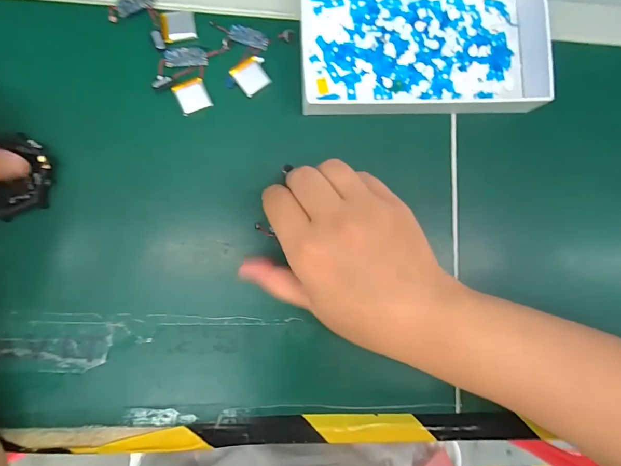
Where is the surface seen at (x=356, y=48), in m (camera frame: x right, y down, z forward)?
(0.034, -0.139, 0.260)

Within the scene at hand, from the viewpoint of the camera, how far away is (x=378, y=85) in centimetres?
26.2

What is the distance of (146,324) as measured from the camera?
23.8 centimetres

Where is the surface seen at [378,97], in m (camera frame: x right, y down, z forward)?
(0.050, -0.102, 0.263)

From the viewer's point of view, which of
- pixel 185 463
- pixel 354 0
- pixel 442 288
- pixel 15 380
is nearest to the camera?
pixel 442 288

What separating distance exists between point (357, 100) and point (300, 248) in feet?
0.44

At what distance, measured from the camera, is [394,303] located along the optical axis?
7.35 inches

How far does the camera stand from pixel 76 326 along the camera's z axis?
0.23m

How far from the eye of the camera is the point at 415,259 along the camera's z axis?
194 mm

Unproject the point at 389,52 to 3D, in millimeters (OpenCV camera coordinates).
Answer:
(58, -134, 260)

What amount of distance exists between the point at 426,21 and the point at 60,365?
0.35 metres

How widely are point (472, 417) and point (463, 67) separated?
25.4 cm

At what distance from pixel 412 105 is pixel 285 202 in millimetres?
135

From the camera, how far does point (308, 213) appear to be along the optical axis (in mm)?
196

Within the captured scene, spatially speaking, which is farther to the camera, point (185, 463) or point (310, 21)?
point (185, 463)

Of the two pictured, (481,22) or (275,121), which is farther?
(275,121)

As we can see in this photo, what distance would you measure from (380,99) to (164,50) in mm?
160

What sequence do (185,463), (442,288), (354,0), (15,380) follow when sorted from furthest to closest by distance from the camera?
(185,463) → (354,0) → (15,380) → (442,288)

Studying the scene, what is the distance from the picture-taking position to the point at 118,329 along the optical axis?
234mm

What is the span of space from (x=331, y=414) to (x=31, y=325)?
20.7 cm

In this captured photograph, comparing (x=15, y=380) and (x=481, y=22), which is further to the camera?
(x=481, y=22)

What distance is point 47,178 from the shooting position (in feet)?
0.74

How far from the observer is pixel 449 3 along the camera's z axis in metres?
0.27
